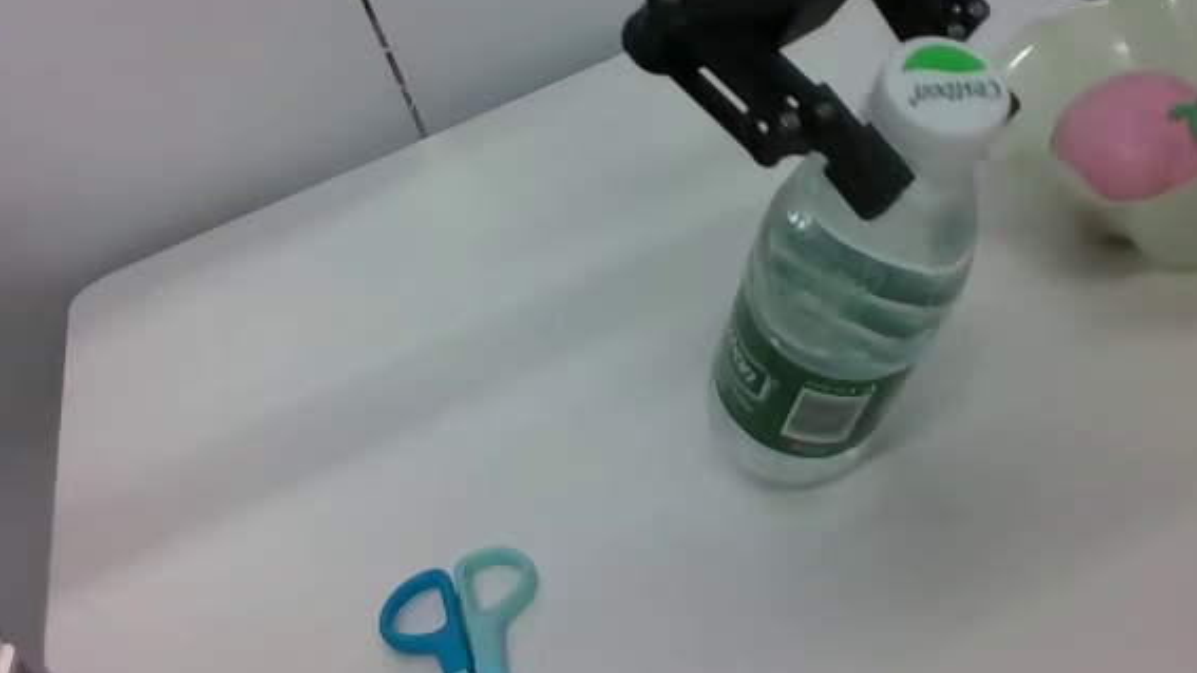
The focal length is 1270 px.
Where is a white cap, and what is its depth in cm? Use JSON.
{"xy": [938, 104], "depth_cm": 32.8}
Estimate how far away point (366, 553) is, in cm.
48.5
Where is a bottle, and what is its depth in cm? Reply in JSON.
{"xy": [845, 298], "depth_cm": 36.1}
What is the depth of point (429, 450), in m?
0.534
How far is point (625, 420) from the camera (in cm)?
51.0
